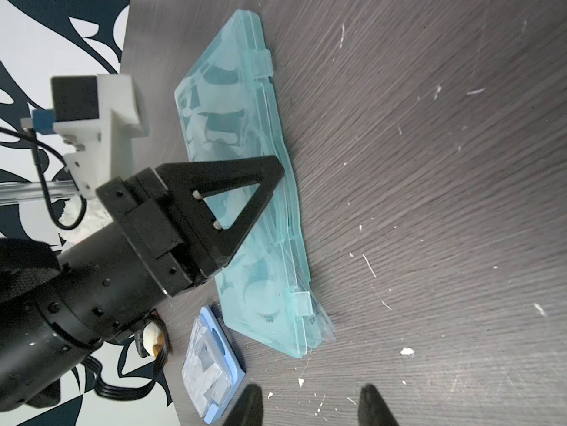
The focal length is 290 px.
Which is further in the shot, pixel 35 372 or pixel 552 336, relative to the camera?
pixel 35 372

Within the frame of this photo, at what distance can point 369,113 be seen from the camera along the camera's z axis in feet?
0.584

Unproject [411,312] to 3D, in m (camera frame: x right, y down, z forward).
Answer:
(0.082, 0.059, 0.174)

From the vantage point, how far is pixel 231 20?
0.822ft

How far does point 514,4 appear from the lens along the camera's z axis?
0.114m

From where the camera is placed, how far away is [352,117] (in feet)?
0.617

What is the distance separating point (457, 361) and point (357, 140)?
13.9cm

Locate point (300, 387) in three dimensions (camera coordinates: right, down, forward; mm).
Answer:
(18, 167, 291)

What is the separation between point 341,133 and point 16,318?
0.672 ft

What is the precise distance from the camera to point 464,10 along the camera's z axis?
0.129 metres

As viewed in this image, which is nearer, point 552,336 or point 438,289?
point 552,336

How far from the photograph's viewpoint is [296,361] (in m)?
0.289

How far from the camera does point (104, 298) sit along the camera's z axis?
0.171 m

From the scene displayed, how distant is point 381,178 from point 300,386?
0.731 feet

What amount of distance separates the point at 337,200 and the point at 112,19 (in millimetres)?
500

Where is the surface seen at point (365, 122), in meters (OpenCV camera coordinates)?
(0.052, -0.052, 0.181)

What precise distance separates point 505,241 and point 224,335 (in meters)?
0.370

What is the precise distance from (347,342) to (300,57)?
0.672 ft

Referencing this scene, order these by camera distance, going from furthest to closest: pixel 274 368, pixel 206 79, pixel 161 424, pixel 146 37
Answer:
pixel 161 424 > pixel 146 37 > pixel 274 368 > pixel 206 79

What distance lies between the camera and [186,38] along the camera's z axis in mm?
358

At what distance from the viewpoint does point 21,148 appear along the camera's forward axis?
0.681 metres

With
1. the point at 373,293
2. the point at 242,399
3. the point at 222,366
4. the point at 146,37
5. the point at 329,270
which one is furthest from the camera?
the point at 146,37
